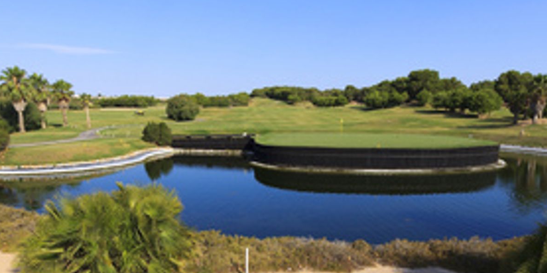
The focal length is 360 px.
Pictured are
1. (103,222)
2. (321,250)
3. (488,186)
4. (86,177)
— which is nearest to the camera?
(103,222)

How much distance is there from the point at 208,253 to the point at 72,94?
217 feet

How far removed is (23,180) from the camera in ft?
110

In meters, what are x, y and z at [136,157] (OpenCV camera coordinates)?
(-15.15, 2.38, 43.13)

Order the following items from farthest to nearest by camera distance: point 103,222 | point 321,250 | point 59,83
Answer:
point 59,83 → point 321,250 → point 103,222

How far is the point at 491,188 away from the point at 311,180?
47.0 ft

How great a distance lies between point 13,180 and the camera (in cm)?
3355

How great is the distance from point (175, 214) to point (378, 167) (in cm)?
2546

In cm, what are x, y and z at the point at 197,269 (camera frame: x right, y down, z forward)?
(-232, 422, 1177)

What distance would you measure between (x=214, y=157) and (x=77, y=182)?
1589 centimetres

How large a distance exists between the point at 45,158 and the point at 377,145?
3310cm

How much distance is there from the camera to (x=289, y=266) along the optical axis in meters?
11.8

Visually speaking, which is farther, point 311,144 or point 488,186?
point 311,144

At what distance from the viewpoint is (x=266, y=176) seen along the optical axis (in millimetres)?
32836

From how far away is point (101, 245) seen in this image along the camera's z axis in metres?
9.29

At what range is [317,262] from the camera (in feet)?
38.9

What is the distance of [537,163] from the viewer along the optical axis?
117ft

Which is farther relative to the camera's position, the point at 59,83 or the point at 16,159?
the point at 59,83

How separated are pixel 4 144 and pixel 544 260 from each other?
150 ft

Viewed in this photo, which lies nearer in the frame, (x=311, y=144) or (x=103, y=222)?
(x=103, y=222)

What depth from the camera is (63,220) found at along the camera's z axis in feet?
32.0

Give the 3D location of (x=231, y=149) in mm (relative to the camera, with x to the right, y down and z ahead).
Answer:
(-5249, 1778, 48565)

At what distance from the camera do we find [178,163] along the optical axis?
4222 cm
